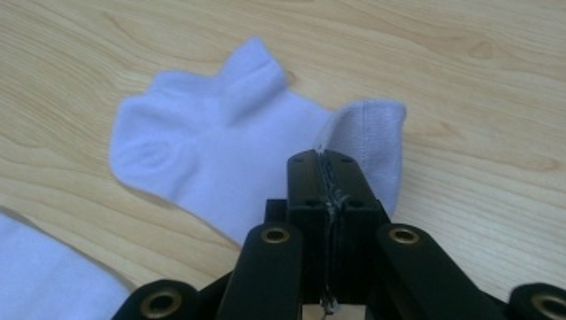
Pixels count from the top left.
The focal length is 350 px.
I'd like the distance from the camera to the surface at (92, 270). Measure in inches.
Approximately 5.9 inches.

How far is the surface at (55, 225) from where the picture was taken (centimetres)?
I'd say 16.5 centimetres.

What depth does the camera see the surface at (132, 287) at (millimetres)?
Its depth is about 150 millimetres.

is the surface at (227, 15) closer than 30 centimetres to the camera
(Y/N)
Y

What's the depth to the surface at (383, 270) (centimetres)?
It's roughly 6.7 centimetres from the lens.

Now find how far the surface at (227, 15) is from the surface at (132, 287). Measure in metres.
approx 0.166 metres

